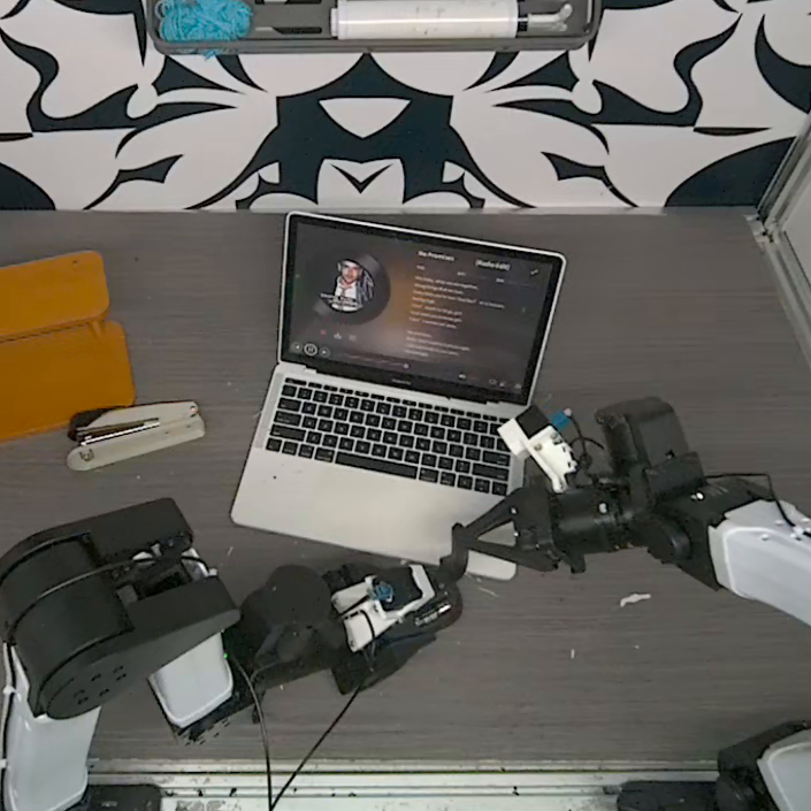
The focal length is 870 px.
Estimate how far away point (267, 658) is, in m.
0.707
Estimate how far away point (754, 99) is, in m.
1.119
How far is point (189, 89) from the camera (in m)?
1.111
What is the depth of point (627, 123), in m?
1.157
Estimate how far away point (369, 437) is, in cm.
99.5
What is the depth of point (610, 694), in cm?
82.7
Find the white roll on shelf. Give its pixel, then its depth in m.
(354, 17), 0.907 m
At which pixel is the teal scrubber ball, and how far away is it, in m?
(206, 17), 0.920 m
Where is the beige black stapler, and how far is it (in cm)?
(101, 435), 97.8 cm
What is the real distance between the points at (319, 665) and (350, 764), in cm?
10.1
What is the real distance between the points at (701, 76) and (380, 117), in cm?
40.6
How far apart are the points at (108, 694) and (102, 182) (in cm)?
84.9
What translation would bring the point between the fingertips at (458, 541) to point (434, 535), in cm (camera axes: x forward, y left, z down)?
10.3, 0.9, 2.2
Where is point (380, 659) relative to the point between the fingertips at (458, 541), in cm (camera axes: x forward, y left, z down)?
-1.6, 7.4, 10.4
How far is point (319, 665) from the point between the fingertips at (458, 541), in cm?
16.9
